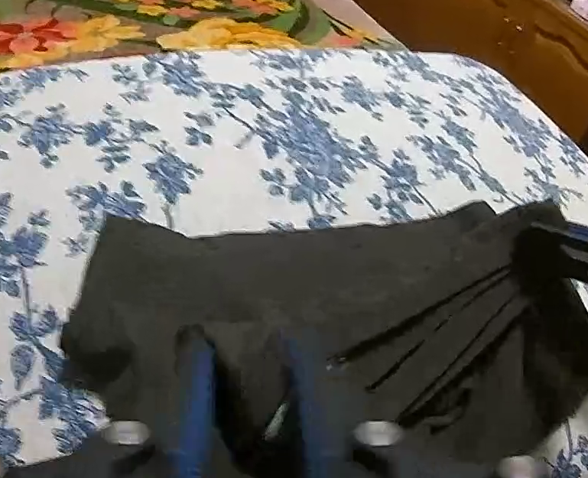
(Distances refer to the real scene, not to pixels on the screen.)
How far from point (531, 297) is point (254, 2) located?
1.156 metres

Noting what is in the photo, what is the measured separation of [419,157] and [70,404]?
253mm

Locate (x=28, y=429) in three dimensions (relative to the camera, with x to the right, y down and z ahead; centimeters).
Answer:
(-9.3, 6.9, 14.0)

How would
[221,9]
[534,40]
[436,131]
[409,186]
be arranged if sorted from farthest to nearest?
[534,40] > [221,9] > [436,131] > [409,186]

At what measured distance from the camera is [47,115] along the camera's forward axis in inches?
9.86

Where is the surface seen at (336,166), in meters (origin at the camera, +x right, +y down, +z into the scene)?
(0.025, -0.043, 0.277)

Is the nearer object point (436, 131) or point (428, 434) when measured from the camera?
point (428, 434)

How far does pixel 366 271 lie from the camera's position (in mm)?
190

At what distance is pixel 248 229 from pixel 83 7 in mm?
1009

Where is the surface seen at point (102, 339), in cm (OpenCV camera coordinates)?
(-6.3, 3.4, 14.7)

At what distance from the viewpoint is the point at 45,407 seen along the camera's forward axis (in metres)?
0.148

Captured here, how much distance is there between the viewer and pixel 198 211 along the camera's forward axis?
227mm

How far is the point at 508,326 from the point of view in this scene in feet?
0.556

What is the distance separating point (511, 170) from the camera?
33.0 cm

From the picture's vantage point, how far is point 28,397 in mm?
148

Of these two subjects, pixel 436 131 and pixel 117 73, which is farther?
pixel 436 131

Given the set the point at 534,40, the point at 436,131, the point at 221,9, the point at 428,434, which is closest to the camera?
the point at 428,434

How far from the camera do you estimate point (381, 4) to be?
1766 mm

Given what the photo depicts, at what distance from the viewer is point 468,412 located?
6.15 inches

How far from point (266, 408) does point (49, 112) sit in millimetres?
233

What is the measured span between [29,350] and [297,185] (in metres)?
0.160

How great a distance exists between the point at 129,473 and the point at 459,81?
1.424 ft
